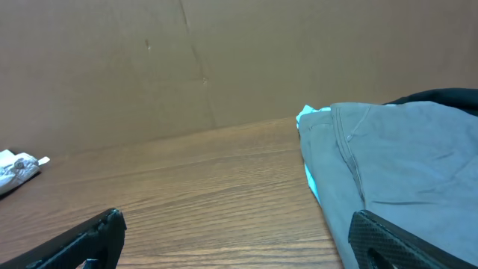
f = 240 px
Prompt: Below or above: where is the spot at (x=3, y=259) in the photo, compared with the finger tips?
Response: below

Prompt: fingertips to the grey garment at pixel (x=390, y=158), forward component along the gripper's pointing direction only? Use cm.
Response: around 20.2 cm

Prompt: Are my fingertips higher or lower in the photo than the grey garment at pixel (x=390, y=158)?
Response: lower

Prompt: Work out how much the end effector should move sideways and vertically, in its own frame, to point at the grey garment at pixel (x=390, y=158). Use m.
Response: right: 0.199 m, down: 0.088 m

